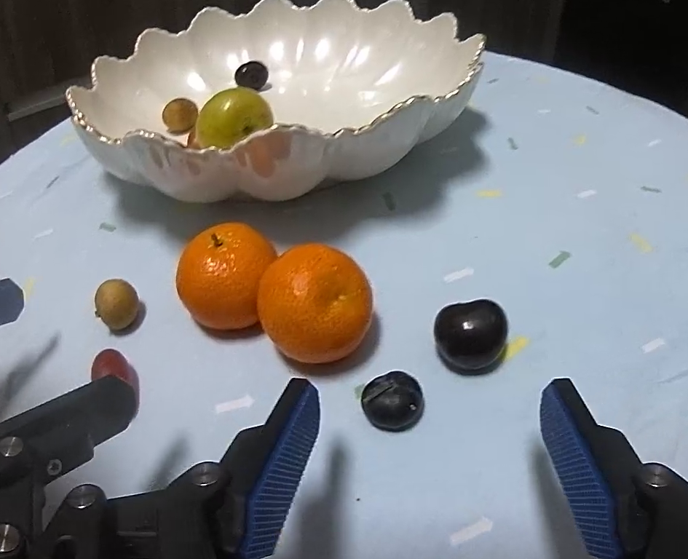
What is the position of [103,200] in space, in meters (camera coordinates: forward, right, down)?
(0.267, -0.163, -0.050)

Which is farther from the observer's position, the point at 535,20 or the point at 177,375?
the point at 535,20

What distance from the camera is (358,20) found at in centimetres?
35.1

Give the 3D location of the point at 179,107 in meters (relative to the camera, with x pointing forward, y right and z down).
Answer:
(0.293, -0.123, -0.121)

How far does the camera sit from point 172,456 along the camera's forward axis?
14.9 centimetres

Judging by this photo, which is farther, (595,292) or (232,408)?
(595,292)

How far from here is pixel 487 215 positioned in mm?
231

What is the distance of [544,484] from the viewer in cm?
12.8

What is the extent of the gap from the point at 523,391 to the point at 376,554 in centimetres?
8.1

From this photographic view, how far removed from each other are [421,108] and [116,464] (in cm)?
19.7

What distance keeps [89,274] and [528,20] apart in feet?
2.39

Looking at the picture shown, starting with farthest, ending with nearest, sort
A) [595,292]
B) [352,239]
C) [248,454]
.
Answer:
[352,239] → [595,292] → [248,454]

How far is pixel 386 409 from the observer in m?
0.15

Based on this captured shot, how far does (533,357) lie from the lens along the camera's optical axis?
0.17 metres

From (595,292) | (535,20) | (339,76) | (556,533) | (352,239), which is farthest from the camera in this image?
(535,20)

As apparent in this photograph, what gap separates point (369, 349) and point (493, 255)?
8.1 cm

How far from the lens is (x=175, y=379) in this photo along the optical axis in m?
0.17

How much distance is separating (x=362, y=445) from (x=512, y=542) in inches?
2.39

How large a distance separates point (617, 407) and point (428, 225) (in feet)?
0.43

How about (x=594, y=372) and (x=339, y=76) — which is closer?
(x=594, y=372)

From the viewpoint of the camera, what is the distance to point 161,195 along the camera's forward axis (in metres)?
0.27

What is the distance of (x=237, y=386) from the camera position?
170mm

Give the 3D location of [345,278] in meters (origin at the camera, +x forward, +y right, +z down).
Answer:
(0.161, 0.000, 0.000)
